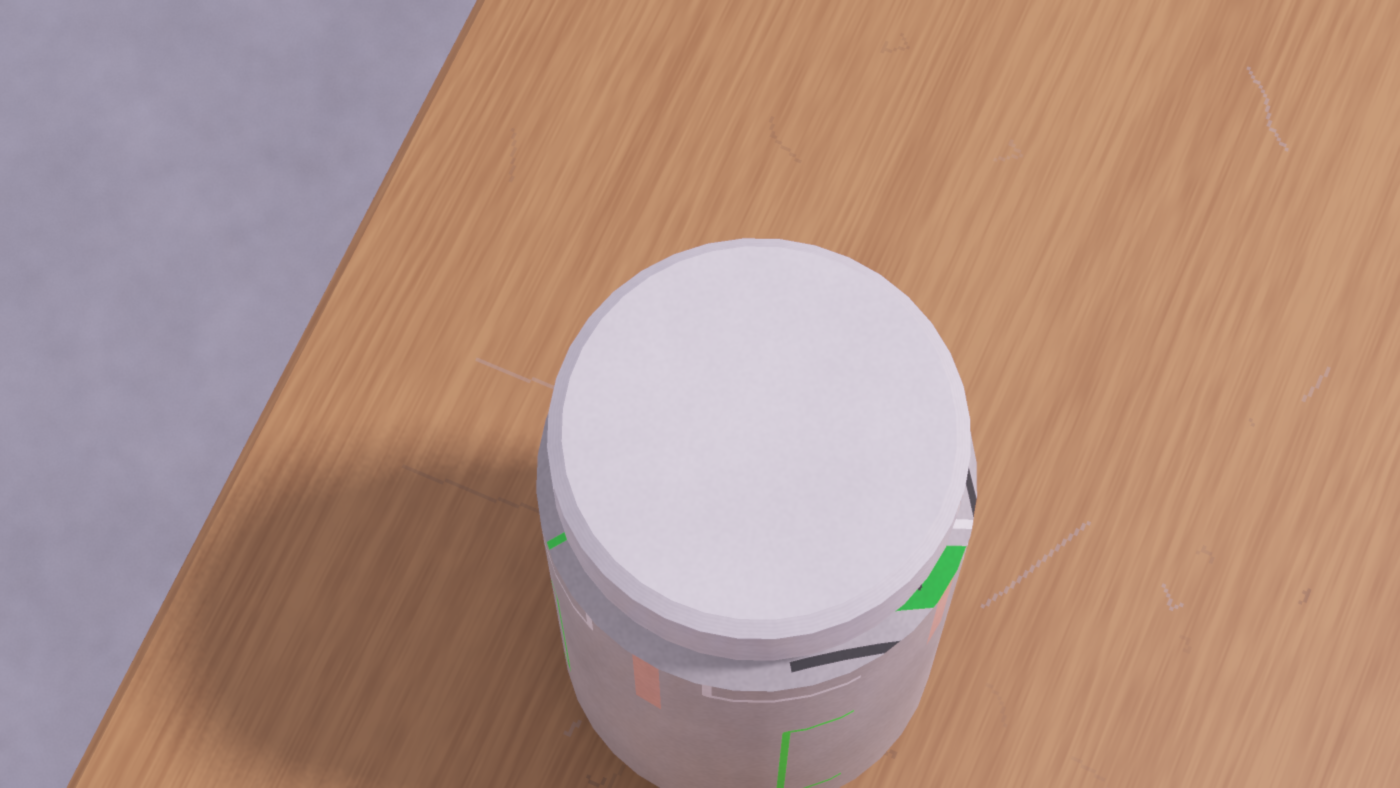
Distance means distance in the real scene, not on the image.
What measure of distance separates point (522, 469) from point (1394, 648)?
0.15m

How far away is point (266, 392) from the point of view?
1347 mm

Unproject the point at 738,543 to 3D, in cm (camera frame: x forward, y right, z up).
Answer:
(37.0, 0.5, -1.9)

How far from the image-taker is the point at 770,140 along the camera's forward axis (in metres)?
0.50

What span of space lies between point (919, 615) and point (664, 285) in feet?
0.18

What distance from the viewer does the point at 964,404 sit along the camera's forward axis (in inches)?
14.88

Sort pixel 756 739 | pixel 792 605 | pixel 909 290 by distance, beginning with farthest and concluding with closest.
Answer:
1. pixel 909 290
2. pixel 756 739
3. pixel 792 605

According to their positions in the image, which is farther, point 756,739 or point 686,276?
point 756,739

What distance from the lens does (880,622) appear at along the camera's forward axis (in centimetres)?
38.0

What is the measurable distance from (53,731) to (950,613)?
890 millimetres

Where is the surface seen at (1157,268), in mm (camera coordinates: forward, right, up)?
(495, 79, 22)

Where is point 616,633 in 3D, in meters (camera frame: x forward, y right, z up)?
(0.386, -0.011, -0.032)

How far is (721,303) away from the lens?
38.1 centimetres

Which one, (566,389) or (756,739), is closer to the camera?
(566,389)

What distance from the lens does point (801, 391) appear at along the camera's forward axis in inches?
14.84

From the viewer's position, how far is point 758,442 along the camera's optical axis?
375 millimetres

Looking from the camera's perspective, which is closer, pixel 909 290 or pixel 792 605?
pixel 792 605

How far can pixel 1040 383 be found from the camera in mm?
488

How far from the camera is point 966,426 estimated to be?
0.38 meters

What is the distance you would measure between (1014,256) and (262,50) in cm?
96.1

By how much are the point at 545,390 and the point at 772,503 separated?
123 mm

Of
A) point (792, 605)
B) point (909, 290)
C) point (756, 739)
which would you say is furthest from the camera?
point (909, 290)

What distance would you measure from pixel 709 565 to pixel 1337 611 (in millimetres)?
149
